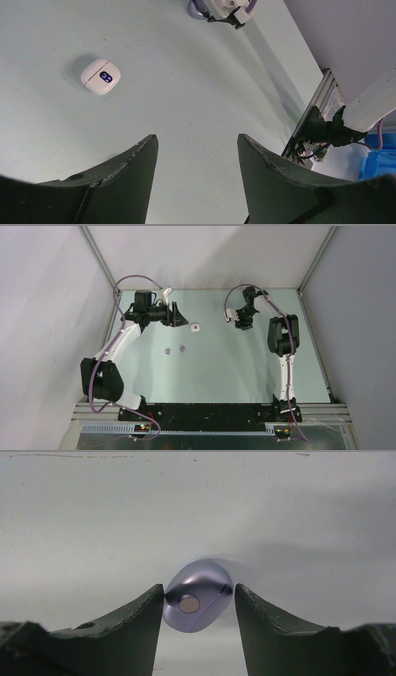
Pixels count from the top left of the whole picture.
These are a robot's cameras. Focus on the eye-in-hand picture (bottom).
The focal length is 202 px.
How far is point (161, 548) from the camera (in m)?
0.151
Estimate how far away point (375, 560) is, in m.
0.188
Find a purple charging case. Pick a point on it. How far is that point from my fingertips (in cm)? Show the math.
Where the fingertips would meet: pixel (198, 588), depth ≈ 14.9 cm
Purple charging case: pixel (198, 597), depth ≈ 14.8 cm
Forward = object depth − fingertip depth = 14.8 − 14.9 = -0.1 cm
Right of the fingertips ≈ -0.1 cm
Down from the fingertips ≈ 0.7 cm
Total distance = √(forward² + right² + down²) = √((-0.1)² + (-0.1)² + 0.7²) = 0.7 cm
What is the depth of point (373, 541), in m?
0.176
